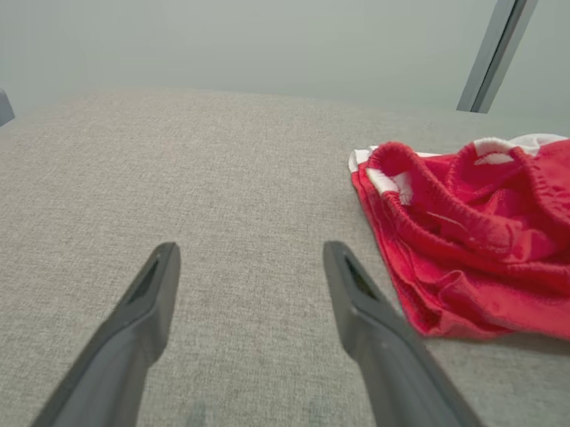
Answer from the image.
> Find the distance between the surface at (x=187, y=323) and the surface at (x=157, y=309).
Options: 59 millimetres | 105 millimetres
105 millimetres
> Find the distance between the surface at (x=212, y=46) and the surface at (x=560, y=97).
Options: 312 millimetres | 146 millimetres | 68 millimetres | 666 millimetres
666 millimetres
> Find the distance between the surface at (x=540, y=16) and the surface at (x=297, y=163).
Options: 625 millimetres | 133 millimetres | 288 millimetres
625 millimetres
